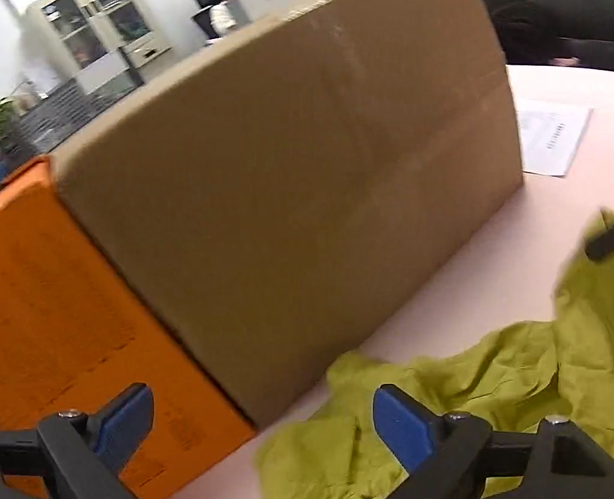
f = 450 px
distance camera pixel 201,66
239 millimetres.

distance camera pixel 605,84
584 millimetres.

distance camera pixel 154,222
253 millimetres.

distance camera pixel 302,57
270 millimetres.

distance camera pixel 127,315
263 millimetres.

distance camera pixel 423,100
342 millimetres.

